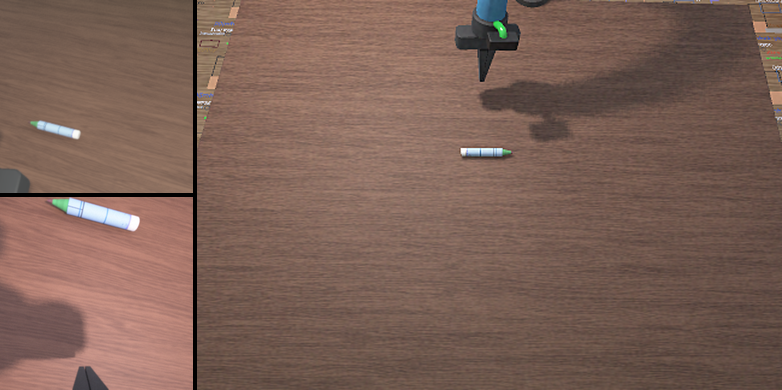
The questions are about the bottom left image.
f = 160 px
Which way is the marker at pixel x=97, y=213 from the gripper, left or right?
right

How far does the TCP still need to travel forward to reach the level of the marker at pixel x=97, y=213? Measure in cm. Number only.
3.7

